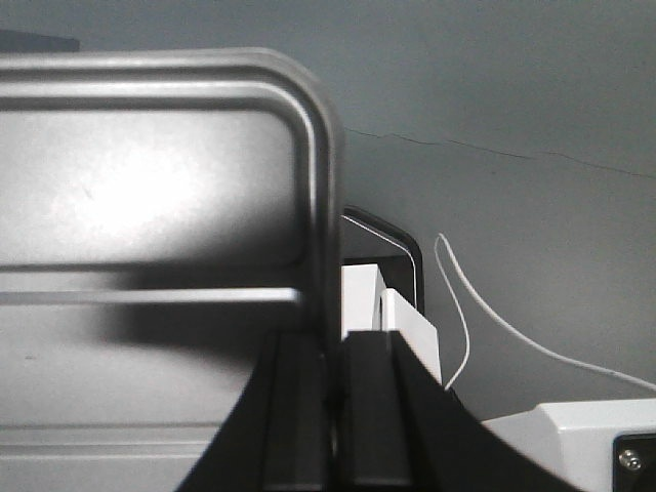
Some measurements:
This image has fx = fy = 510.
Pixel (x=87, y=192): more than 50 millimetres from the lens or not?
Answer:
yep
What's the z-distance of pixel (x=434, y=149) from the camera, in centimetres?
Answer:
102.9
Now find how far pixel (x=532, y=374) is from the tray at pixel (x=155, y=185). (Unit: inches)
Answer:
43.5
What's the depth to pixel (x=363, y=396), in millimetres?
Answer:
97
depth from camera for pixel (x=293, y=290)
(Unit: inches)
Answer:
5.1
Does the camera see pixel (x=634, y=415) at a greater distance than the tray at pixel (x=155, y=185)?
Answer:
yep
